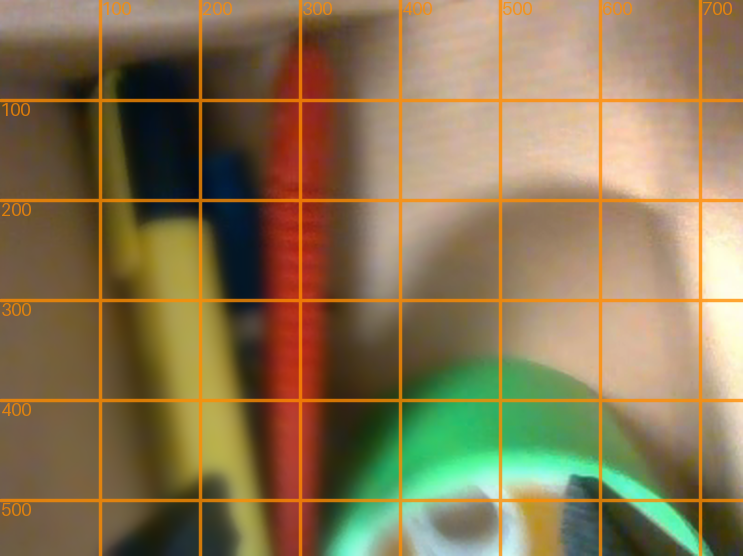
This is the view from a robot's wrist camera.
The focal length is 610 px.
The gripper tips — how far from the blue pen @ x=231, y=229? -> 7.6 centimeters
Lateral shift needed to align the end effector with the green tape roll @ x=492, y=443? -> Right by 1.9 centimeters
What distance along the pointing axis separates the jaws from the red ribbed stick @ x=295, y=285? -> 4.5 centimeters
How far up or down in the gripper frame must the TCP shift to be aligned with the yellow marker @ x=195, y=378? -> Up by 0.1 centimeters
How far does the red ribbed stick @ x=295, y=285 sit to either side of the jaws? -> Left by 2.3 centimeters
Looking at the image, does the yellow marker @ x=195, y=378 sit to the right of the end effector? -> No
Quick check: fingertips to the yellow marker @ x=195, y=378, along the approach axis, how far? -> 3.3 centimeters
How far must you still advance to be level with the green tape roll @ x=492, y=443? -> 2.8 centimeters
